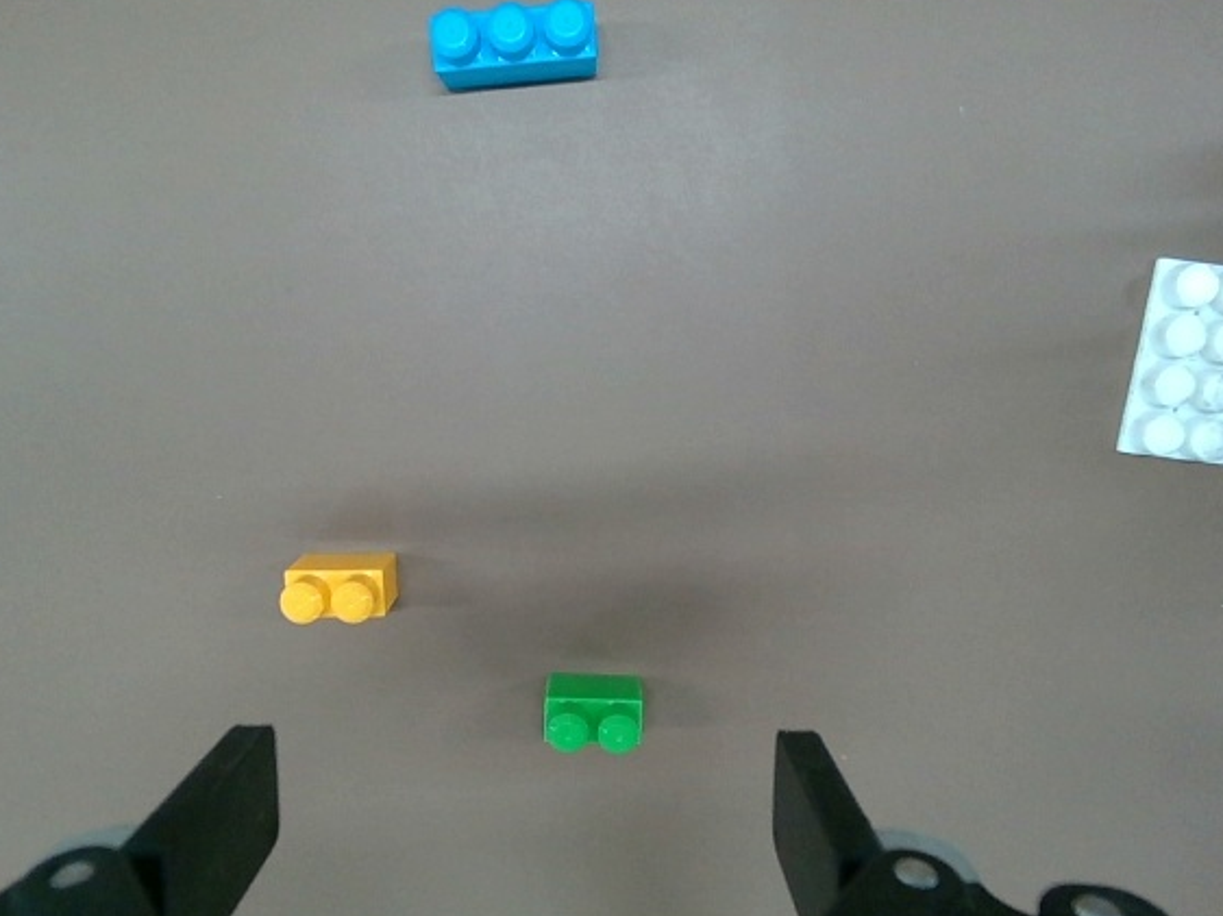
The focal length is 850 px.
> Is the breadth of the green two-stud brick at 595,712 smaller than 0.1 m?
yes
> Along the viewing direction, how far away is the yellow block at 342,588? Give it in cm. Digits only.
51.6
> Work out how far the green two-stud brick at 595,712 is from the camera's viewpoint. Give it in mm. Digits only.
535
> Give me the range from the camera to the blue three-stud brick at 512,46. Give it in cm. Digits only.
47.1
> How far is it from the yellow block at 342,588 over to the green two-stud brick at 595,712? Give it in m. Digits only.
0.176
